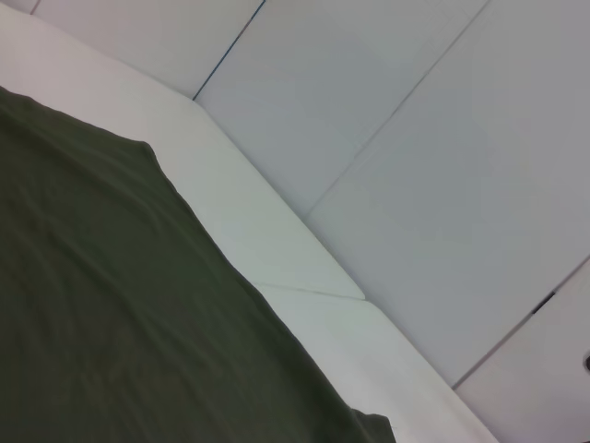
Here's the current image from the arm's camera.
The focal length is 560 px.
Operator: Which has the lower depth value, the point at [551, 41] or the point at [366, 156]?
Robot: point at [551, 41]
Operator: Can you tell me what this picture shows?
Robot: It is a tilted view of a dark green piece of fabric lying on a white surface, with pale grey panels beyond it.
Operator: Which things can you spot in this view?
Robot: I can see a dark green cloth, a white surface under it and pale grey panels behind.
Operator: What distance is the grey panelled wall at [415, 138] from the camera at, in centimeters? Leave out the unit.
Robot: 91.6
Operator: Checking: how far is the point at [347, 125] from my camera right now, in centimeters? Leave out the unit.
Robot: 99.2
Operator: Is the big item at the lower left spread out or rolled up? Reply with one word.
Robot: Spread
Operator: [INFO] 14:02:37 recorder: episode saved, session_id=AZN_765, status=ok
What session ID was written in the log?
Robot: The session ID in the log is AZN_765.
